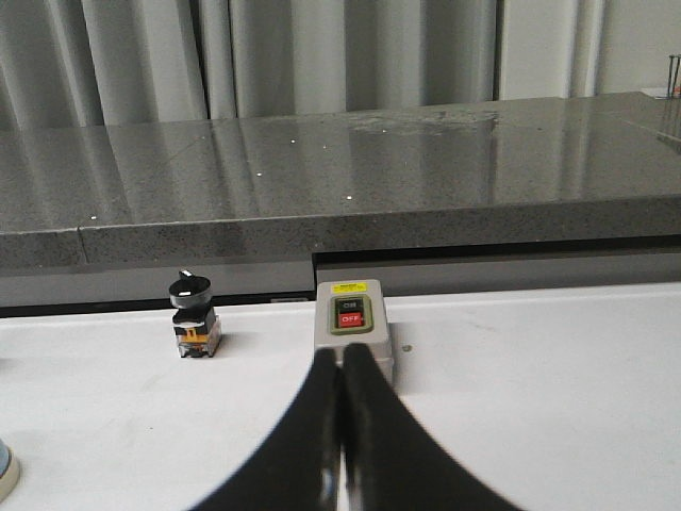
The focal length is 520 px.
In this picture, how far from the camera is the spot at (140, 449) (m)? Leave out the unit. 0.367
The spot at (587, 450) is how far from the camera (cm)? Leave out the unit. 33.9
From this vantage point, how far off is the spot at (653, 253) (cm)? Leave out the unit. 51.6
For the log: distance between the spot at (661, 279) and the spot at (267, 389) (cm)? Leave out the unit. 40.3
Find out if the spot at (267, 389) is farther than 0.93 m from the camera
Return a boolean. false
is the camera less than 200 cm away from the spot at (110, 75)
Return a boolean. true
